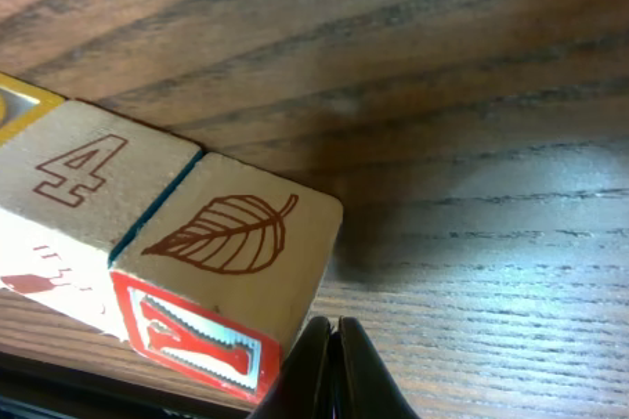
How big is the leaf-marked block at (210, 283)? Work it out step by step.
True size: about 3.9 cm
Endpoints: (176, 368), (258, 170)
Apparent size = sqrt((258 - 176)^2 + (368 - 170)^2) = 214 px
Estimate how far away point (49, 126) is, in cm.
8.6
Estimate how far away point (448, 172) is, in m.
0.074
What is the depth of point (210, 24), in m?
0.070
